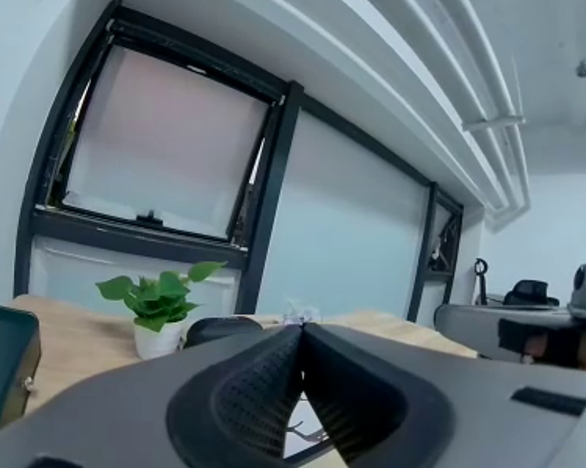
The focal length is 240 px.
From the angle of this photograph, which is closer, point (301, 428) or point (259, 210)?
point (301, 428)

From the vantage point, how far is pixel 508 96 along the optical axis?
927mm

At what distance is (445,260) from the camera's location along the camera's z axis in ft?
8.797

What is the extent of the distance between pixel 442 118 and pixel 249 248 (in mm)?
1547

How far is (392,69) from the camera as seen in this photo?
104.2 cm

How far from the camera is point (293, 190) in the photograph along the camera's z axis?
1257 millimetres

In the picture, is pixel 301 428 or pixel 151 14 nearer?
pixel 301 428

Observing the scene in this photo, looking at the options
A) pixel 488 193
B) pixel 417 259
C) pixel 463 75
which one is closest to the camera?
pixel 463 75

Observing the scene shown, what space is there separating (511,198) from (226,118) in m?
3.551

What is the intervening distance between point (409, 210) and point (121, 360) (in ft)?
7.022

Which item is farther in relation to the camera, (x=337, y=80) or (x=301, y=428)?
(x=337, y=80)

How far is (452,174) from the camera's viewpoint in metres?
1.754

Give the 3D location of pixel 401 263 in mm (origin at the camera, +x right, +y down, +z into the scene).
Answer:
(953, 272, 1957)

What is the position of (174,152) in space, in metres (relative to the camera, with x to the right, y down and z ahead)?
(-0.534, -0.359, 0.961)

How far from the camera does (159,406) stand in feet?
0.172

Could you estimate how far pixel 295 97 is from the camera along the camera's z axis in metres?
1.061

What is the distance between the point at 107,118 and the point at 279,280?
3.700 feet

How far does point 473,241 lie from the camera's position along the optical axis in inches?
97.17

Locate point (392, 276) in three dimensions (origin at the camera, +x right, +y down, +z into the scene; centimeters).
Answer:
(83.5, 36.6, 189.1)

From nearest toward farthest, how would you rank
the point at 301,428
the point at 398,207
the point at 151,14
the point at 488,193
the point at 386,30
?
the point at 301,428, the point at 151,14, the point at 386,30, the point at 398,207, the point at 488,193

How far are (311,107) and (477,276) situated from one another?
2.726m

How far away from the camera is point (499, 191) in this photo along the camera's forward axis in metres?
2.355

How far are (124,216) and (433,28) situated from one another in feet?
5.235
